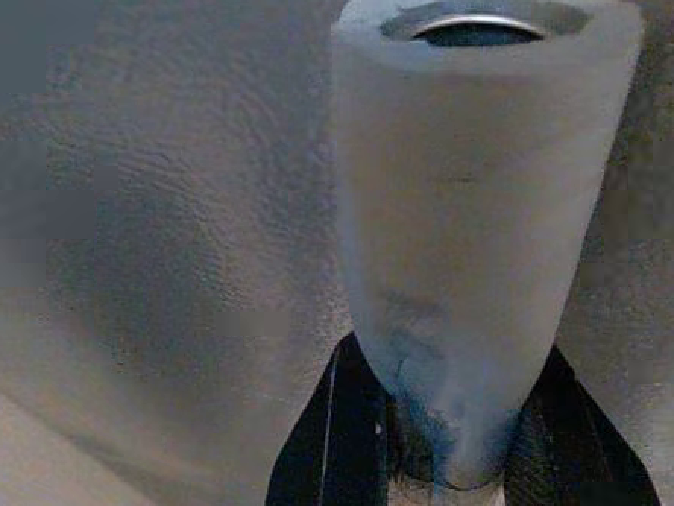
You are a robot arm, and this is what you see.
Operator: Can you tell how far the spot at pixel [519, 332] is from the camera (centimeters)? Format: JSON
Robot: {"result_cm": 6}
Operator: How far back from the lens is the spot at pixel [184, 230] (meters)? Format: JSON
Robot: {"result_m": 0.11}
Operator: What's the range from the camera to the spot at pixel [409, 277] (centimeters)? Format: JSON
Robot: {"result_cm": 6}
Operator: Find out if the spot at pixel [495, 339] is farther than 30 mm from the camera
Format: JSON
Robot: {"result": true}
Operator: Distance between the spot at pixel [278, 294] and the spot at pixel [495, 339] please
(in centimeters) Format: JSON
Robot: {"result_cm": 6}
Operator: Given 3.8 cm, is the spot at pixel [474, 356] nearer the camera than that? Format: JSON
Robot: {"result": false}
